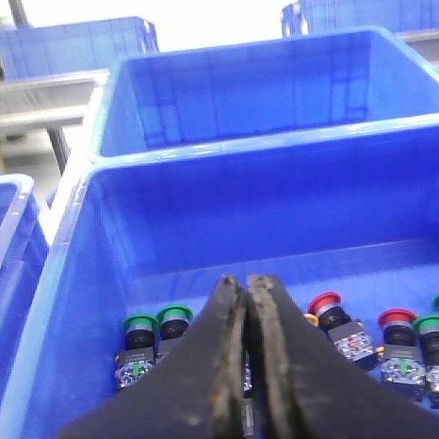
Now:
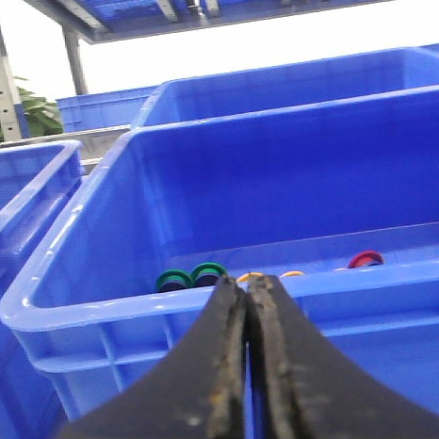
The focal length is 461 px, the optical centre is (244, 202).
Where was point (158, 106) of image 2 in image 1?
[114, 106]
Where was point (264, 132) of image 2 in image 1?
[229, 168]
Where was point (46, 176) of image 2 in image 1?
[2, 249]
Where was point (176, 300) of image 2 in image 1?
out of view
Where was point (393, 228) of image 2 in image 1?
[352, 248]
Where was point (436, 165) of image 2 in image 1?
[397, 195]
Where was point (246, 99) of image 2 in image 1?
[207, 79]
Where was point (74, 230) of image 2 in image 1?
[43, 353]
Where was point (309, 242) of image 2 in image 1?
[272, 263]
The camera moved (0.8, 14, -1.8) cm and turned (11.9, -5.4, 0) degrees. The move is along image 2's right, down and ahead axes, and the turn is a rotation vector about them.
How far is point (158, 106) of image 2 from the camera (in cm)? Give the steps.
Same point in image 1: (114, 106)
Lens distortion: small
With the camera's turn undone = (114, 106) rotated by (-11.9, 5.4, 0) degrees = (162, 204)
Disparity in y = 204 - 106 = 98 px
Pixels from centre = 204 - 202 = 2 px
Depth = (focal length * move down - pixels from centre * move ahead) / disparity = (461 * 14 - 2 * (-1.8)) / 98 = (6454 - (-3.6)) / 98 = 6457.6 / 98 = 65.9 cm
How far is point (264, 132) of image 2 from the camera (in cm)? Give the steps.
Same point in image 1: (229, 168)
Lens distortion: small
With the camera's turn undone = (229, 168) rotated by (-11.9, 5.4, 0) degrees = (273, 264)
Disparity in y = 264 - 132 = 132 px
Pixels from centre = 264 - 202 = 62 px
Depth = (focal length * move down - pixels from centre * move ahead) / disparity = (461 * 14 - 62 * (-1.8)) / 132 = (6454 - (-111.6)) / 132 = 6565.6 / 132 = 49.7 cm
